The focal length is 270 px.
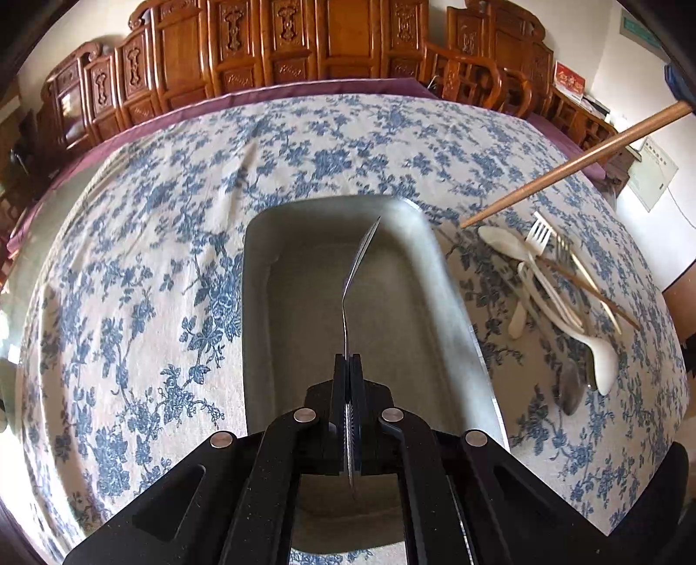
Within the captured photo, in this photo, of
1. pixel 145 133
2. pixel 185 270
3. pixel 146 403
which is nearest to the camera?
pixel 146 403

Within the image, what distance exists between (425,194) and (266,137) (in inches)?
9.63

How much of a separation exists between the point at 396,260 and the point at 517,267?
0.13 meters

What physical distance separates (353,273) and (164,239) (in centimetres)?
20.2

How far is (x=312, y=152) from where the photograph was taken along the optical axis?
0.31 m

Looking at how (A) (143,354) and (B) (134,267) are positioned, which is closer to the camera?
(A) (143,354)

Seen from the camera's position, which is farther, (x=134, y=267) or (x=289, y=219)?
(x=134, y=267)

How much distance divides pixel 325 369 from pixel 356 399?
0.287 ft

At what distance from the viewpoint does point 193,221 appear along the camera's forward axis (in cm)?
24.3

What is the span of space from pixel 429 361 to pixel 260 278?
13.3 centimetres

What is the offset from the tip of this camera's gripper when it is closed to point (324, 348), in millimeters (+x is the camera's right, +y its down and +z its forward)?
(-15, 1, 50)

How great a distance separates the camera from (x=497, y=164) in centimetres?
32.9

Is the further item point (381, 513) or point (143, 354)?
point (143, 354)

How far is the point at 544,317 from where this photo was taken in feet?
0.66

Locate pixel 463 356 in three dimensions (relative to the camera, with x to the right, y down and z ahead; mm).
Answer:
(67, 35, 143)

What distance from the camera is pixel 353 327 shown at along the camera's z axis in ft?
0.62

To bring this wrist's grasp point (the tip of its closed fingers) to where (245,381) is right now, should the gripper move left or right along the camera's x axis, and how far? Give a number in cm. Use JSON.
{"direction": "left", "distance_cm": 4.8}

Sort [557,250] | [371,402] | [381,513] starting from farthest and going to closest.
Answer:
[557,250]
[381,513]
[371,402]

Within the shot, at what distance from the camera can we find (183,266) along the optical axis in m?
0.21

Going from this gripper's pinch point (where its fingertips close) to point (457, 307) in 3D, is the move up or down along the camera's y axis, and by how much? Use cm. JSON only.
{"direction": "up", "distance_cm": 2.8}

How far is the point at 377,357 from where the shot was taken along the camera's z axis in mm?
179

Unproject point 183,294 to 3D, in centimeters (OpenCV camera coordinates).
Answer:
(-14.0, -0.2, 19.9)

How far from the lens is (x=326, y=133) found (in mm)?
336

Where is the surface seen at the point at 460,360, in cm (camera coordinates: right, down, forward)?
(6.8, 3.9, 14.6)

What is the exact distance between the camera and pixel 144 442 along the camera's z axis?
0.13 m

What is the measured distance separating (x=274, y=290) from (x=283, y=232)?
0.04 m

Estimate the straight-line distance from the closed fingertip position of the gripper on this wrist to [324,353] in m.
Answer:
0.05
